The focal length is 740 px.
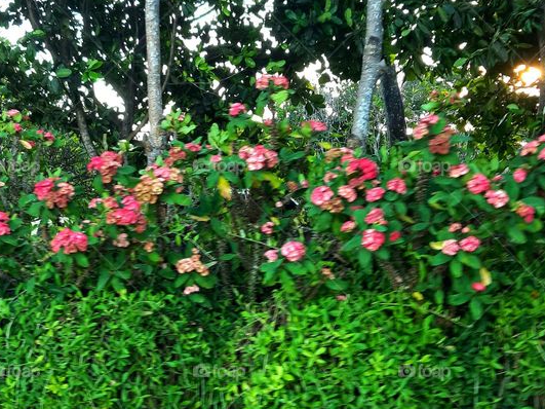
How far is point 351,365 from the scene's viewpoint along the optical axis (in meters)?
3.20

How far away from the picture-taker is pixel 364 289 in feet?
11.9

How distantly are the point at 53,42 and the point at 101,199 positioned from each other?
18.7ft

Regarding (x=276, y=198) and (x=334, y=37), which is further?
(x=334, y=37)

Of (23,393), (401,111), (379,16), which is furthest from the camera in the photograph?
(401,111)

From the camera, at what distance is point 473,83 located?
29.1 ft

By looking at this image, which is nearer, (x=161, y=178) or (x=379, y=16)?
(x=161, y=178)

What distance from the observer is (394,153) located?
13.3 feet

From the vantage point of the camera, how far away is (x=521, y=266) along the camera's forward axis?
3.52 m

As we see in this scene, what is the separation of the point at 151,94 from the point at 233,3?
98.7 inches

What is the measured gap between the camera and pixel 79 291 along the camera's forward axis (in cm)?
363

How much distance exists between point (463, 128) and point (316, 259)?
616cm

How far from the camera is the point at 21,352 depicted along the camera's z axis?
3.40 m

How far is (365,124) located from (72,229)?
287 centimetres

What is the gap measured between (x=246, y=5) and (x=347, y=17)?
1579 mm

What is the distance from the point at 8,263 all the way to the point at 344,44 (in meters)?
5.92

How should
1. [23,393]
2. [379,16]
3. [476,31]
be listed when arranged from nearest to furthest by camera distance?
[23,393] < [379,16] < [476,31]

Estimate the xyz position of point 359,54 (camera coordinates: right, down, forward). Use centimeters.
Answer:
(101, -175, 885)

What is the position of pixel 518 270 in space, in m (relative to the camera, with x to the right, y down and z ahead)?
(1.13, 0.31, 3.53)

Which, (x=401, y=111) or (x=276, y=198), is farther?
(x=401, y=111)

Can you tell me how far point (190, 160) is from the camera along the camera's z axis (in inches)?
163

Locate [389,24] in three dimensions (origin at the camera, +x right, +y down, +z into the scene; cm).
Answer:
(122, -190, 801)

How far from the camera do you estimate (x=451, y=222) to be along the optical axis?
138 inches
